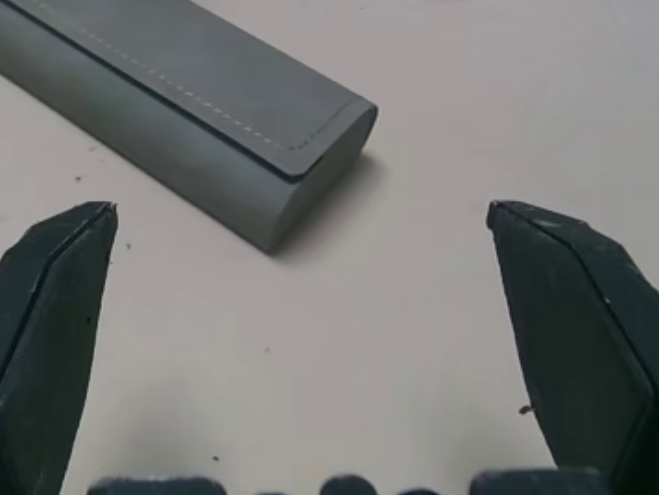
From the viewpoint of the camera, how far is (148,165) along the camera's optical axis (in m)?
0.211

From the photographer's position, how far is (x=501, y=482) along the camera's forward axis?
68mm

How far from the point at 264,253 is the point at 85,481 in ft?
0.260

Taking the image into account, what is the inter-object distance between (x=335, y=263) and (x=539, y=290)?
4.07 inches

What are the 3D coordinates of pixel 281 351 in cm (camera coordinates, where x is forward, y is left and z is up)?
(18.7, 1.2, -2.6)

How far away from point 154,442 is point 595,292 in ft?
0.336

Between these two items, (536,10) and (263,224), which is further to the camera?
(536,10)

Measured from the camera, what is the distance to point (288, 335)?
0.627 feet

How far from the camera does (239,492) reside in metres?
0.161

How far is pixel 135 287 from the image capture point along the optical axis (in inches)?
7.31

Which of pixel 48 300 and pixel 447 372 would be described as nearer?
pixel 48 300

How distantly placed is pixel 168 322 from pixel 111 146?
0.064 m

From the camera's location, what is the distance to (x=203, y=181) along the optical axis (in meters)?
0.205

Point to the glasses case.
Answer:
(143, 60)

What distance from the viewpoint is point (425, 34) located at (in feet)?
1.019

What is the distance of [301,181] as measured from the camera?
19.5cm

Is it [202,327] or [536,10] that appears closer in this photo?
[202,327]

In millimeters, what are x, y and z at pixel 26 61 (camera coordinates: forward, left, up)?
(215, 95, 58)
